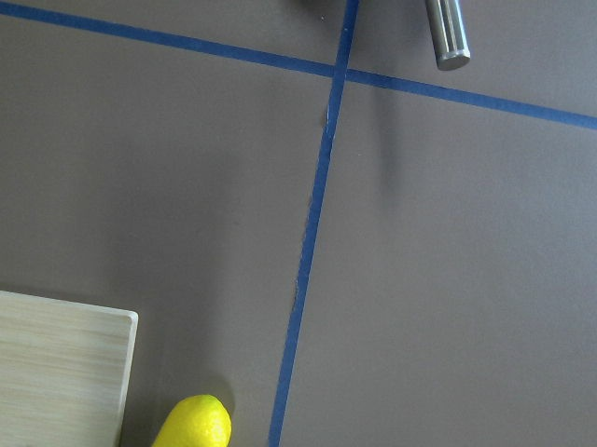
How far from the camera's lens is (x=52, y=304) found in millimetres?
347

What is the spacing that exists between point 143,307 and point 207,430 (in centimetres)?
11.2

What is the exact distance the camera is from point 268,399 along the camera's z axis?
14.48 inches

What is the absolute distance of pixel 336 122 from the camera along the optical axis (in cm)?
36.6

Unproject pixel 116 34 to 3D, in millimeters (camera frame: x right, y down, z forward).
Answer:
(-151, -155, 355)

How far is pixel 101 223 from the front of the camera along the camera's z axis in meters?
0.36

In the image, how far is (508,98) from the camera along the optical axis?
0.38 meters

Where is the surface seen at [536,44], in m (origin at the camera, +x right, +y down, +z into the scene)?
(0.207, -0.156, 0.376)

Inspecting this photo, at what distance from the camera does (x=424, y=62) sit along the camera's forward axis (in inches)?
14.56

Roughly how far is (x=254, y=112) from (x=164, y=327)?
196 mm

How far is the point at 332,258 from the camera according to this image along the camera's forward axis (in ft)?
1.21

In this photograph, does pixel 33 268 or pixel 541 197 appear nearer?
pixel 33 268

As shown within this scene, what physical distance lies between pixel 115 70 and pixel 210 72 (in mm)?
78

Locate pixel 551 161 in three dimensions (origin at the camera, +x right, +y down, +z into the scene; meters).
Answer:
(0.222, -0.053, 0.379)

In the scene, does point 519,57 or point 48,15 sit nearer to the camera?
point 48,15

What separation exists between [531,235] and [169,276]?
0.32 metres

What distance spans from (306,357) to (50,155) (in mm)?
271

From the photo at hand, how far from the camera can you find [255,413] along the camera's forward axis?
367 mm

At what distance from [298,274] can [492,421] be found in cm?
21.6

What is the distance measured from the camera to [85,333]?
0.35m
